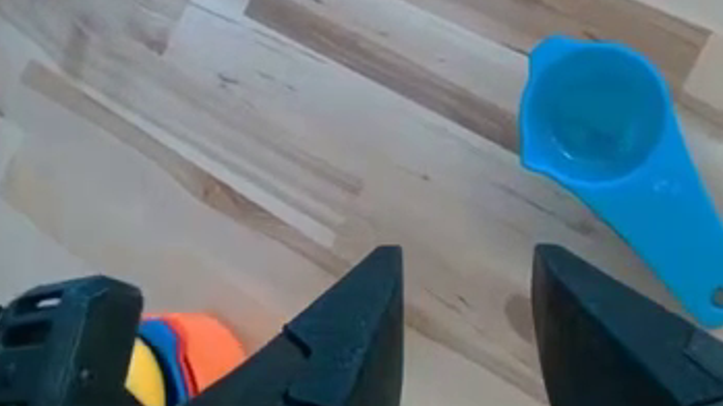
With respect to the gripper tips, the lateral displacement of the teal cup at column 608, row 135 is 0.075 m to the right.
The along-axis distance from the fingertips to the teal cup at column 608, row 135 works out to 0.187 m.
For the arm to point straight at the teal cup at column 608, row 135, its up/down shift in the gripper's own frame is 0.040 m down.
